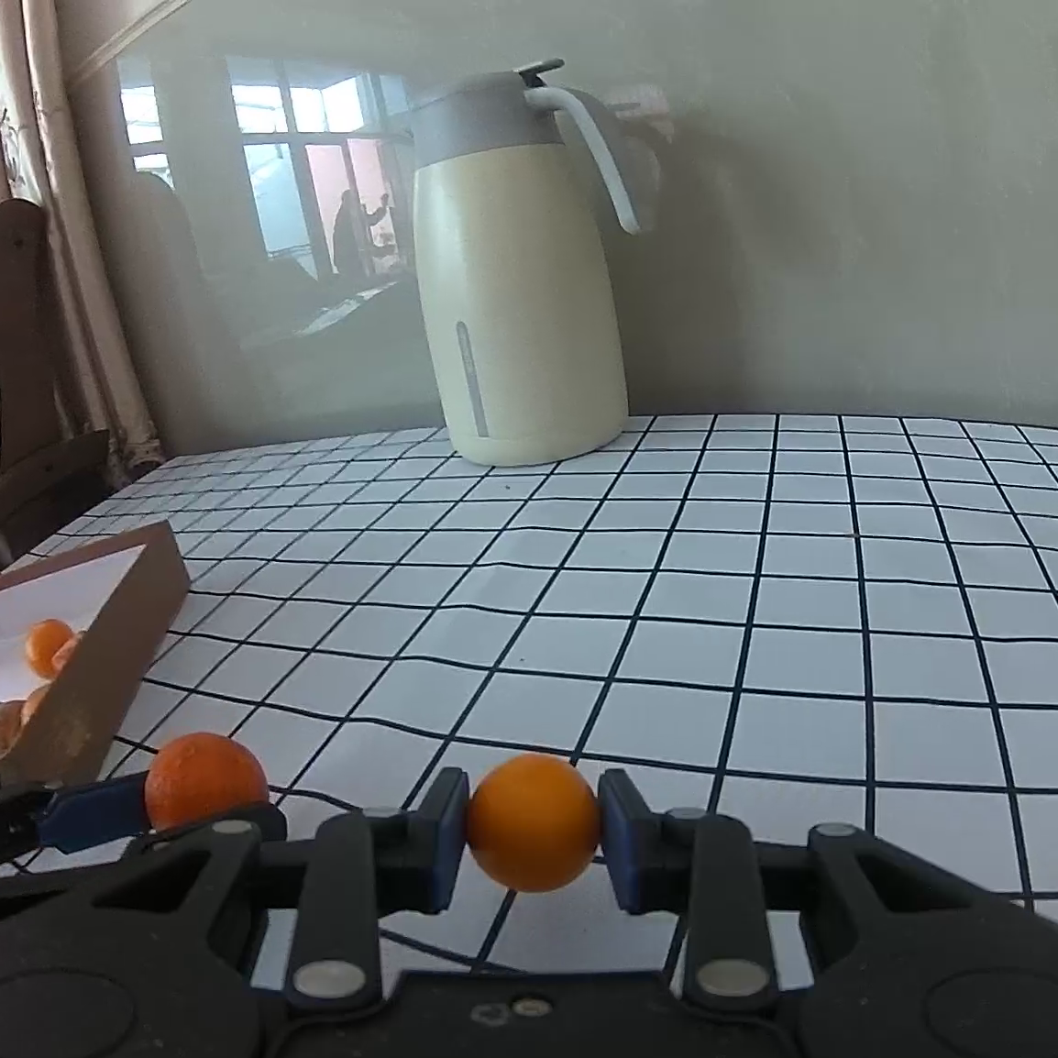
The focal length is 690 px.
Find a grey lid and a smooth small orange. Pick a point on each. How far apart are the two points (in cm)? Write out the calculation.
Grey lid: at (481, 114), depth ~ 33.8 cm
Smooth small orange: at (532, 812), depth ~ 12.5 cm
Offset in the image plane ~ 35.1 cm
Depth offset = 33.8 - 12.5 = 21.3 cm
Straight-line distance = sqrt(offset in the image plane**2 + depth offset**2) = sqrt(35.1**2 + 21.3**2) = 41.1 cm
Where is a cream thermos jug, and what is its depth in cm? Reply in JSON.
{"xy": [512, 262], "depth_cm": 38.4}
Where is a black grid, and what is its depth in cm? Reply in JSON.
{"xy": [996, 647], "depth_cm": 21.9}
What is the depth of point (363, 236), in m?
0.538
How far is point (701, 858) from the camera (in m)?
0.083
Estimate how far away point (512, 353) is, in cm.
41.1
